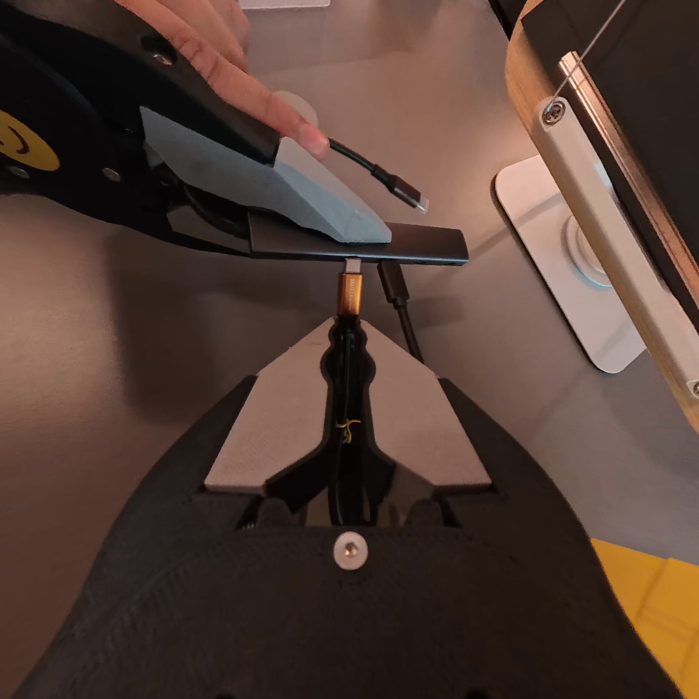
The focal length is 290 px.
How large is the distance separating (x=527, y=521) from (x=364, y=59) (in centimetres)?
36.3

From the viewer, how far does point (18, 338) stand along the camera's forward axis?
0.16m

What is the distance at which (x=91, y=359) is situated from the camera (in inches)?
6.54

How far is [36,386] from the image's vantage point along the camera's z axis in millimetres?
157

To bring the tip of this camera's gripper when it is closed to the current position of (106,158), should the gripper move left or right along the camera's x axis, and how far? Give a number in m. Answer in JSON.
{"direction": "left", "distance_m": 0.086}

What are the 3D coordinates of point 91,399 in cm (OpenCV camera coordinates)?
(-14.3, 2.8, 16.3)

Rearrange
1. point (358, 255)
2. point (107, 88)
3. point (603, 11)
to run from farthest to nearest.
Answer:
1. point (603, 11)
2. point (358, 255)
3. point (107, 88)

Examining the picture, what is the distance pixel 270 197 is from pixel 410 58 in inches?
11.49

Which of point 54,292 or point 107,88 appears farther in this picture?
point 54,292

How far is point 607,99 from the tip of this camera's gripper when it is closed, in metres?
0.21

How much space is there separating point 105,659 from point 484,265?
0.30 m

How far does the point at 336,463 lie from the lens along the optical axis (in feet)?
0.53

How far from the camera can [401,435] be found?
0.07 metres

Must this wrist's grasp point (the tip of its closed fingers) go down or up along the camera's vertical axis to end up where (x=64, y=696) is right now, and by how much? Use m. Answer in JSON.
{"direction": "down", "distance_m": 0.058}

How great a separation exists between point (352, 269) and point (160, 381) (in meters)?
0.13

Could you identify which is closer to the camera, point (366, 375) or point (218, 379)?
point (366, 375)

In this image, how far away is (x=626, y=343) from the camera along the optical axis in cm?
29.2

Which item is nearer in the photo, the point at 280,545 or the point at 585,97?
the point at 280,545

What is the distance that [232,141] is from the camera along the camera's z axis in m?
0.10

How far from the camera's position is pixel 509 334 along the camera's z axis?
10.11 inches

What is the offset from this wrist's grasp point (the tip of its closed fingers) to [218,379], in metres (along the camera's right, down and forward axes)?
(-0.081, 0.033, 0.031)

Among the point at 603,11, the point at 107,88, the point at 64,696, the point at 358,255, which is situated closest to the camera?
the point at 64,696

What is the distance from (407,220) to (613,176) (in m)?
0.13

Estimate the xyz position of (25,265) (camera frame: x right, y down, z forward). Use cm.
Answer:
(-18.3, -4.7, 16.5)

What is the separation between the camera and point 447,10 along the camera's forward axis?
1.024 ft

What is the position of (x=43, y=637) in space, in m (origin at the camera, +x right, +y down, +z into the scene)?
(-0.146, 0.137, 0.140)

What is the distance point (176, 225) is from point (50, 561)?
0.582 ft
